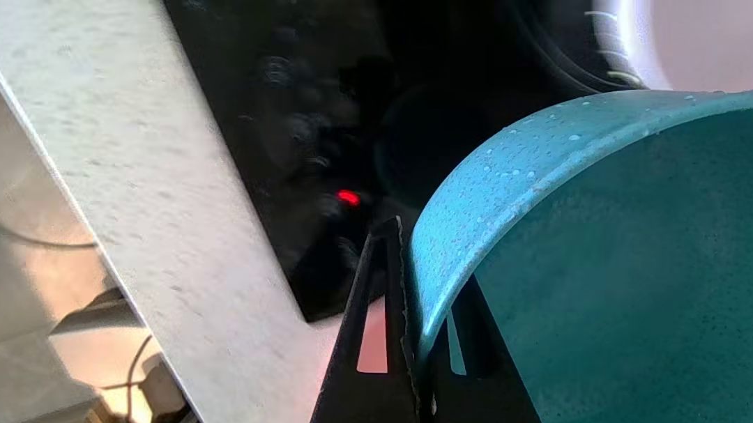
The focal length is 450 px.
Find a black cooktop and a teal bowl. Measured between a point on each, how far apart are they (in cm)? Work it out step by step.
Black cooktop: at (362, 89), depth ≈ 25.9 cm
Teal bowl: at (619, 213), depth ≈ 15.9 cm
Offset across the image ≈ 12.2 cm
Depth offset = 25.9 − 15.9 = 10.0 cm
Distance = √(offset across the image² + depth offset²) = √(12.2² + 10.0²) = 15.8 cm
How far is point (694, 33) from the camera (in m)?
0.22
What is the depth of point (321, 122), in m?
0.27
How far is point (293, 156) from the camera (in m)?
0.27
